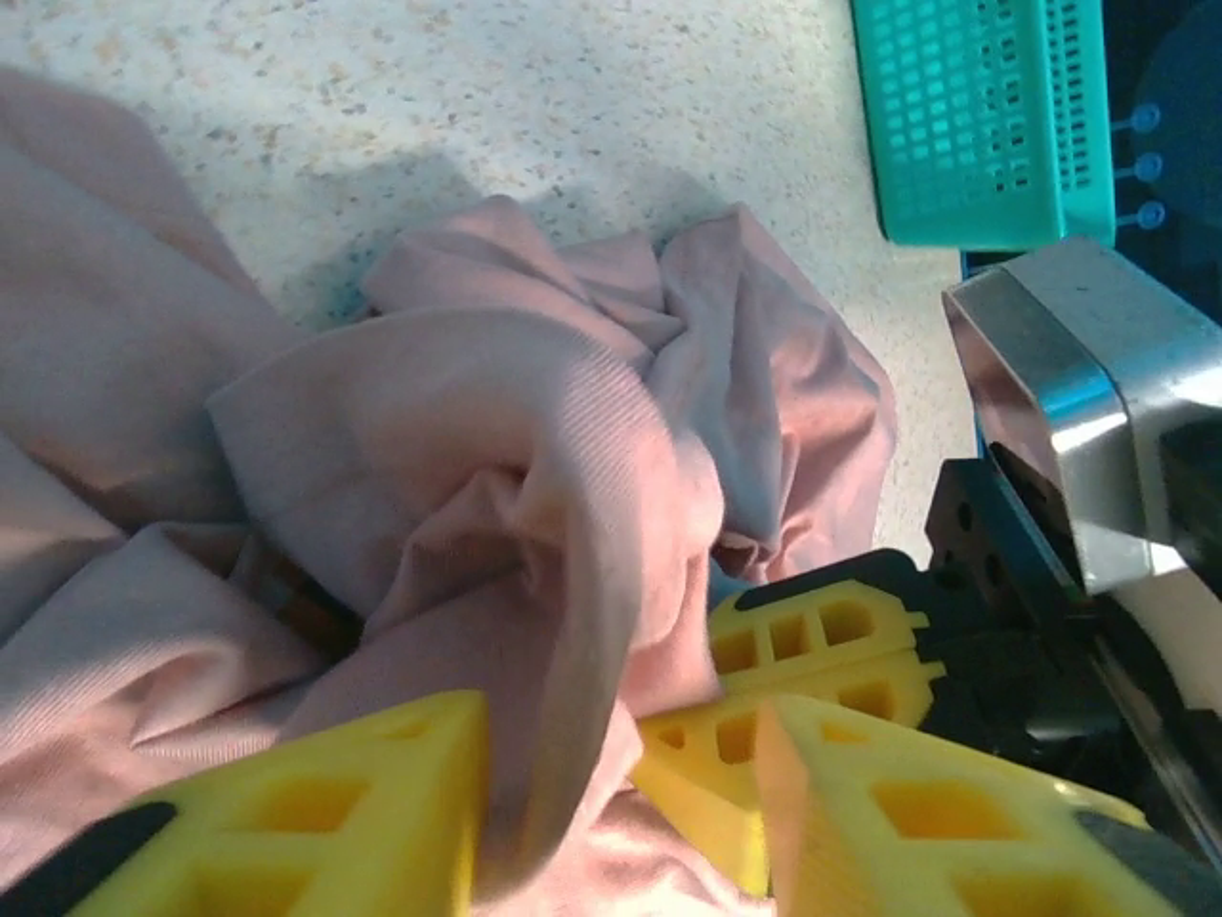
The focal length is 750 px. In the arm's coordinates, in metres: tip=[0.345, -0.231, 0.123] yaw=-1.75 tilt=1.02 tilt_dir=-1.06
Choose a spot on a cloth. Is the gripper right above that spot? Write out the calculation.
Cloth: at (516, 467)
Spot straight below the gripper: (404, 683)
Error right in the image ≈ -0.004 m
Error up in the image ≈ 0.034 m
Image right, in the arm's axes = (cos(yaw), sin(yaw)) = (cos(-1.75), sin(-1.75)) = (-0.178, -0.984)
Image up, in the arm's axes = (-sin(yaw), cos(yaw)) = (0.984, -0.178)
Move = error right * image right + error up * image up = -0.004 * (-0.178, -0.984) + 0.034 * (0.984, -0.178) = (0.034, -0.002) m
Target = tip + move = (0.345, -0.231) + (0.034, -0.002) = (0.379, -0.233) m
Length of the move = sqrt(0.034^2 + (-0.002)^2) = 0.034 m
Lined up (within 0.02 m)? 0.034 >= 0.02, so no
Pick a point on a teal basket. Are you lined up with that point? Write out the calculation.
Teal basket: at (986, 90)
Spot straight below the gripper: (404, 683)
Error right in the image ≈ 0.352 m
Error up in the image ≈ 0.268 m
Image right, in the arm's axes = (cos(yaw), sin(yaw)) = (cos(-1.75), sin(-1.75)) = (-0.178, -0.984)
Image up, in the arm's axes = (-sin(yaw), cos(yaw)) = (0.984, -0.178)
Move = error right * image right + error up * image up = 0.352 * (-0.178, -0.984) + 0.268 * (0.984, -0.178) = (0.201, -0.394) m
Target = tip + move = (0.345, -0.231) + (0.201, -0.394) = (0.546, -0.625) m
Length of the move = sqrt(0.201^2 + (-0.394)^2) = 0.442 m
Lined up (within 0.02 m)? 0.442 >= 0.02, so no
